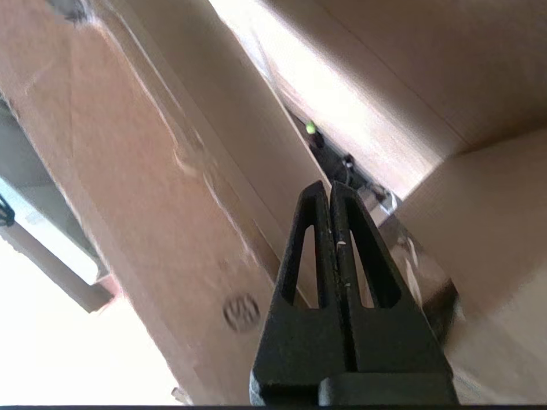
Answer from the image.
I need to know if the surface at (425,48) is closer than 0.19 meters to the camera.
Answer: Nope
the depth at the surface at (19,147)? Measure in m.
Answer: 1.382 meters
Which is the far one, the surface at (367,35) or the surface at (307,100)?
Answer: The surface at (307,100)
